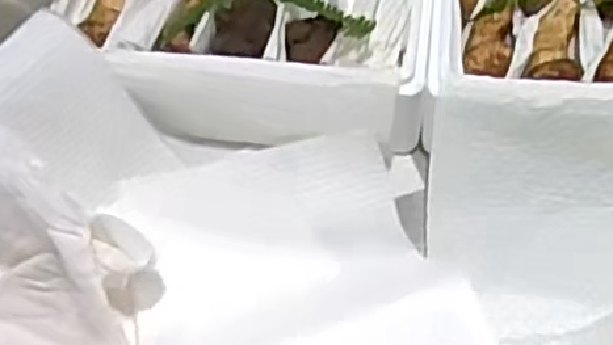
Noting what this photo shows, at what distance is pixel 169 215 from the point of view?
0.65m

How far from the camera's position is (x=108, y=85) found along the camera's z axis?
25.11 inches

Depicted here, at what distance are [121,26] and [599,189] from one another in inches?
14.87

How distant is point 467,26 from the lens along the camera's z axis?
65.3 centimetres

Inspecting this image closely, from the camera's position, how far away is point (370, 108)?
0.63 m

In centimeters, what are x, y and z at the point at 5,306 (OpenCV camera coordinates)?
(-20.1, 8.9, 59.0)

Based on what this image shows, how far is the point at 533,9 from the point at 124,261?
1.177ft

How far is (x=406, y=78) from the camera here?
24.29 inches

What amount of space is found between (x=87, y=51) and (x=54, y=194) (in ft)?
0.47

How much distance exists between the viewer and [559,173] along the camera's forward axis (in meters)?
0.62

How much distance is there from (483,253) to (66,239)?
0.984 ft

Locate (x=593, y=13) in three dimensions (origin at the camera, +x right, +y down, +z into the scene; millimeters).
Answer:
(220, -122, 641)

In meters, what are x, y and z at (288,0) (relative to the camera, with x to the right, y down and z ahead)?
(-0.014, -0.133, 0.658)

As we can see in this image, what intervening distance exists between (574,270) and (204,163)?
0.30 meters

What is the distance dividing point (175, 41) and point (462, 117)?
220mm

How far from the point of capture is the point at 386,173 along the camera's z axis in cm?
65.8

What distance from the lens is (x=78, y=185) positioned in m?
0.63

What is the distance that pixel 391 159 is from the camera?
677 millimetres
